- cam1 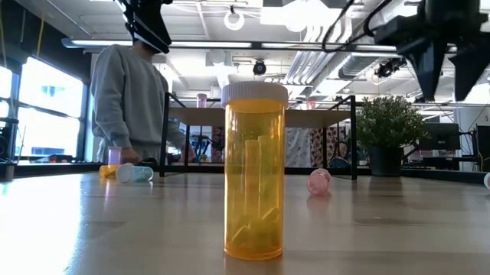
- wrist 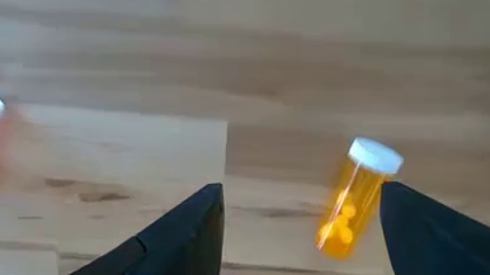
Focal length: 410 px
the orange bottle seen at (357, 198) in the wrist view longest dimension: 7.3 centimeters.
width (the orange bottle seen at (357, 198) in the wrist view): 2.5 centimeters.
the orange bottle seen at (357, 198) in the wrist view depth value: 23.6 centimeters.
